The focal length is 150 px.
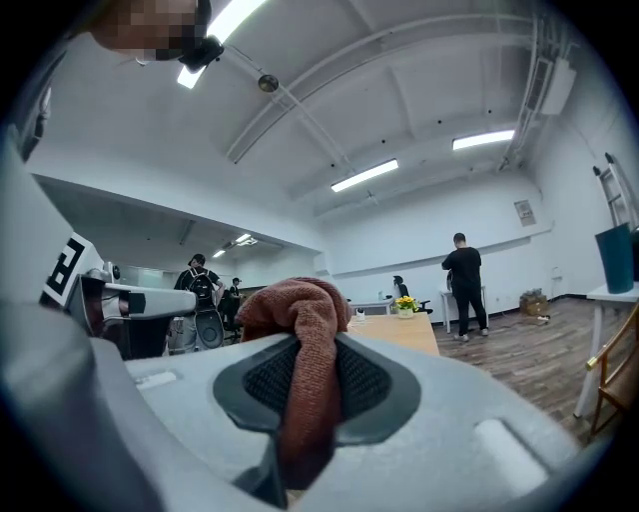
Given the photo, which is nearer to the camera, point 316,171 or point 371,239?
point 316,171

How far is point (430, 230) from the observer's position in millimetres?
2763

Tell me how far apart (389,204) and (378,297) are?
2170 millimetres

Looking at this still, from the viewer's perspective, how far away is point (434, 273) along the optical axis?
271.2 centimetres

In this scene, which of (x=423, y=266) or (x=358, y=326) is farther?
(x=423, y=266)

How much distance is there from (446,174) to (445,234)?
4.156 ft

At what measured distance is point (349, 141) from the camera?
2.162 meters

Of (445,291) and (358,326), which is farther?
(445,291)

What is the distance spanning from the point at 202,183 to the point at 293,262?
3.433 m

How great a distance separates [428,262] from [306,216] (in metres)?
3.037

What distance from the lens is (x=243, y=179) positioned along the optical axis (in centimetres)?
239.0

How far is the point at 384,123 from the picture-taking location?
5.899 ft

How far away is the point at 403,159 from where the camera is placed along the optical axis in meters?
2.338

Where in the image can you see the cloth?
(304,329)

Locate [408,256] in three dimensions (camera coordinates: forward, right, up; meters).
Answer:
(3.002, 1.890, 0.045)

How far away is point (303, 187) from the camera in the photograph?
3.201 metres

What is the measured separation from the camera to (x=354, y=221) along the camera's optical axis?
3.775 meters

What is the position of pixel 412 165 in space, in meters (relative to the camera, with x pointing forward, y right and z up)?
(2.468, 1.827, 1.865)
